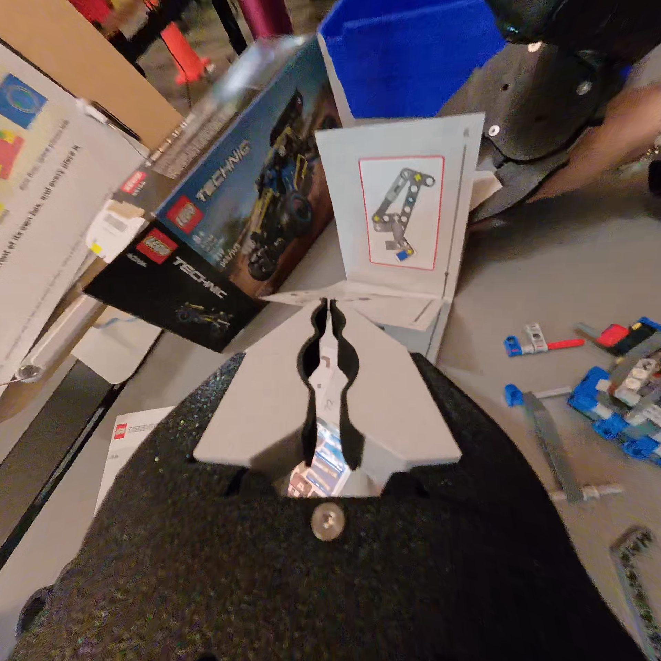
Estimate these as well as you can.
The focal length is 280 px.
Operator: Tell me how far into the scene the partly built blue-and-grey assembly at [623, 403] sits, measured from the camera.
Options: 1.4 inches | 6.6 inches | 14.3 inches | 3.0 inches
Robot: 6.6 inches
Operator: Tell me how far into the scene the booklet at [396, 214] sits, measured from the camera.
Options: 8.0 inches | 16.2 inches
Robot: 8.0 inches
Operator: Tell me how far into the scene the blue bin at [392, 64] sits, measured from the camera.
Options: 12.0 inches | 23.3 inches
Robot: 12.0 inches
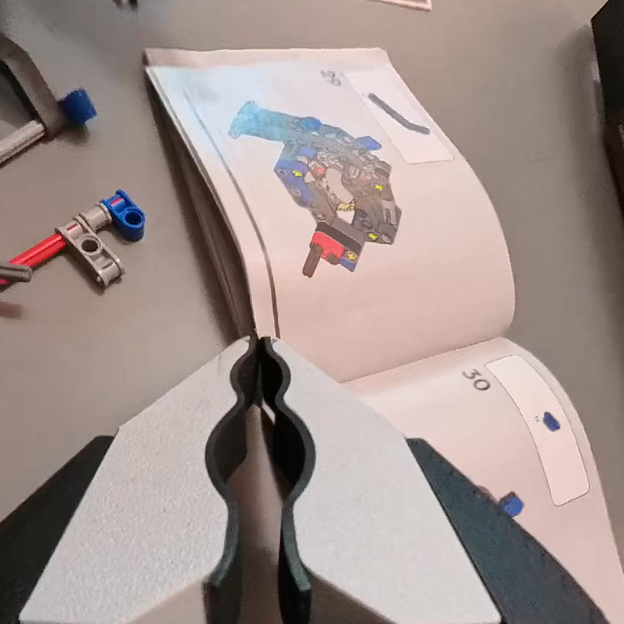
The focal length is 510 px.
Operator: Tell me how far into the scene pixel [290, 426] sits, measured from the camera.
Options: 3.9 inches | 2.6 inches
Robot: 3.9 inches
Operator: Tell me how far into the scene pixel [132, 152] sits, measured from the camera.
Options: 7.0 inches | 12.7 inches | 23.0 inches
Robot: 7.0 inches
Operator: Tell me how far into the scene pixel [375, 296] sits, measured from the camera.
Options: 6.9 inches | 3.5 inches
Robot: 6.9 inches
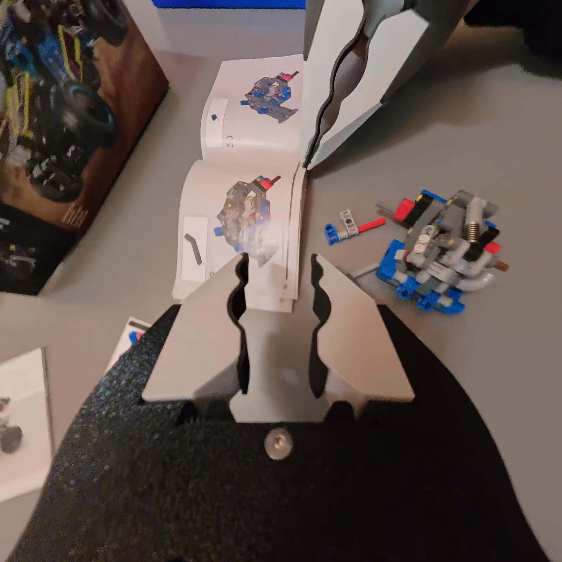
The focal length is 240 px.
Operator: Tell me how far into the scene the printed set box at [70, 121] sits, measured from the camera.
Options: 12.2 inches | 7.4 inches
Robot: 7.4 inches
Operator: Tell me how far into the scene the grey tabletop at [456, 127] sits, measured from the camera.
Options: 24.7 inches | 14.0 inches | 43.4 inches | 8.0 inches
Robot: 8.0 inches
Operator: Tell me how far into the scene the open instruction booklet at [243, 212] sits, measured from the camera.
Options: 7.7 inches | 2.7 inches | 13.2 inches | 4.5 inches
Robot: 7.7 inches
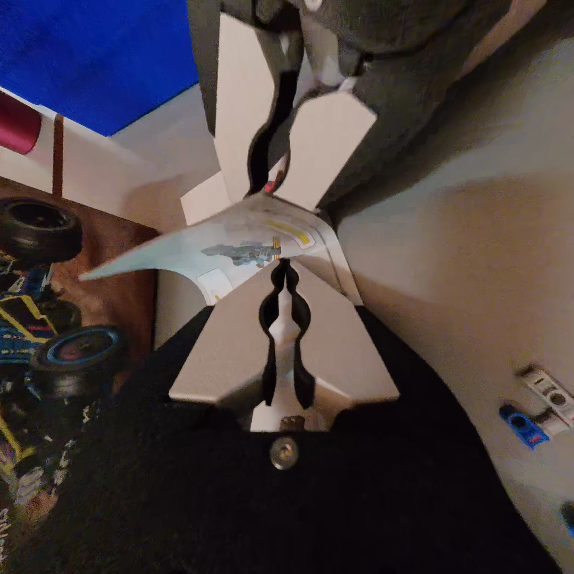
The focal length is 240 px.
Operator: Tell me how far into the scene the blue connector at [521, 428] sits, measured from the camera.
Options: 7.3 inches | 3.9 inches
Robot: 3.9 inches
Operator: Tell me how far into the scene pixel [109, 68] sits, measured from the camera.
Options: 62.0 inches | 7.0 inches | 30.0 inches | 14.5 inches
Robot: 7.0 inches
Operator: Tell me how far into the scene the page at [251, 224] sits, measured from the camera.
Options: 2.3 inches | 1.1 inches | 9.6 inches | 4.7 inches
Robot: 4.7 inches
